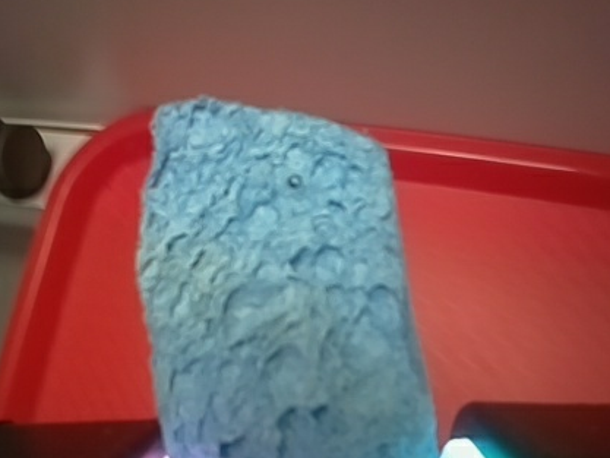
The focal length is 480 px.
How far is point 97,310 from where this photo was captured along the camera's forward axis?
253 mm

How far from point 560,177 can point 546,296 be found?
57mm

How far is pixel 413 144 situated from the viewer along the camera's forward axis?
244mm

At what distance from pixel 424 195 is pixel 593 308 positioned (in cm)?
9.6

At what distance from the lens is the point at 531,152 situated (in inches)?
9.29

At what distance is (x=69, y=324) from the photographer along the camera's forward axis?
0.253m

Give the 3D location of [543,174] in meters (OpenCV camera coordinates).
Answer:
(0.114, -0.026, 0.231)

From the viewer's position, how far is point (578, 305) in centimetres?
22.1

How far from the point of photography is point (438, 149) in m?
0.239

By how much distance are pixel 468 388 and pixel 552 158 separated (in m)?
0.116

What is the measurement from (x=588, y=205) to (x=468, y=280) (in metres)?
0.070

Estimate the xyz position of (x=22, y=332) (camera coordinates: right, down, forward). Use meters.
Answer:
(-0.145, 0.052, 0.238)

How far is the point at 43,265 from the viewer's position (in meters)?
0.250

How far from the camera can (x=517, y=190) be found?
0.784 ft

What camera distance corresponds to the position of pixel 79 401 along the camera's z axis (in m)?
0.239

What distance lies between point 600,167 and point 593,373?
0.318 ft

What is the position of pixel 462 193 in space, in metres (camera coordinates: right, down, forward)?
(0.079, -0.018, 0.245)

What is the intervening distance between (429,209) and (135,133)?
165 mm
